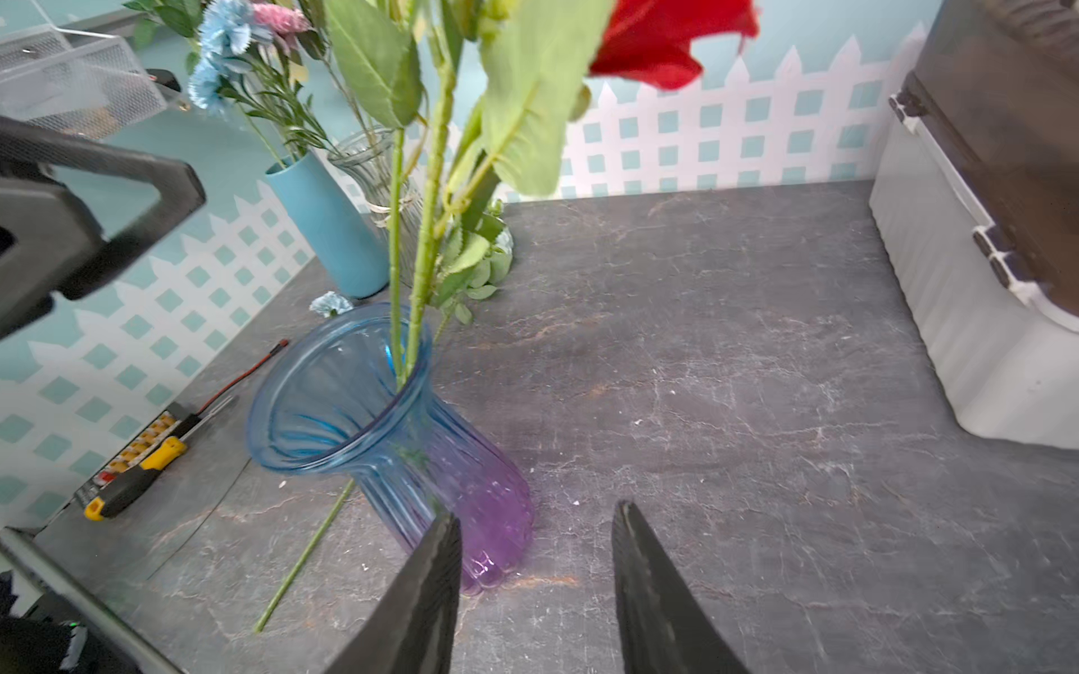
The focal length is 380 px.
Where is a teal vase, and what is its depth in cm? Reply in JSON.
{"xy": [335, 228], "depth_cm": 57.8}
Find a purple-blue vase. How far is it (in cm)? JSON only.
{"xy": [331, 419], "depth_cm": 22.6}
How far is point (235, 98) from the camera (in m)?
0.464
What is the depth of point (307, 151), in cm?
53.1
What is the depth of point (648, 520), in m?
0.319
